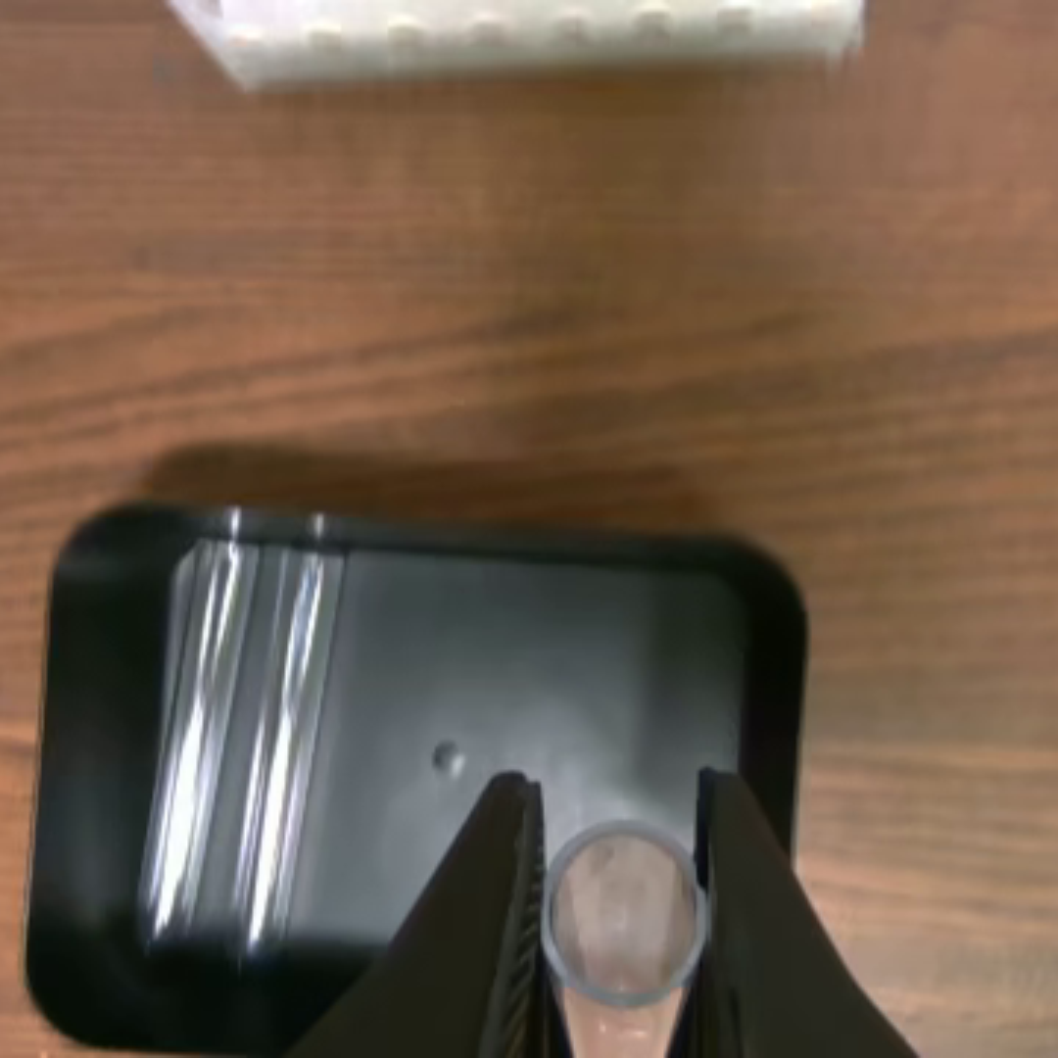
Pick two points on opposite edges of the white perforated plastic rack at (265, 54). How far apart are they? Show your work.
True size ≈ 18.3 cm
Edge pixels: (204, 44), (856, 44)
Size in pixels = 856 - 204 = 652 px
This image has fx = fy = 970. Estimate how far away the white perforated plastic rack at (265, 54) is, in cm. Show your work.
Depth = focal length · true size / size in pixels = 970 · 18.3 / 652 = 27.2 cm
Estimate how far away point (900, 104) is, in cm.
27.6
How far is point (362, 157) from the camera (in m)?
0.279
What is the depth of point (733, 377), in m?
0.273
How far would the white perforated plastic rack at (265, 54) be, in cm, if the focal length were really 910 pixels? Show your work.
Depth = focal length · true size / size in pixels = 910 · 18.3 / 652 = 25.5 cm
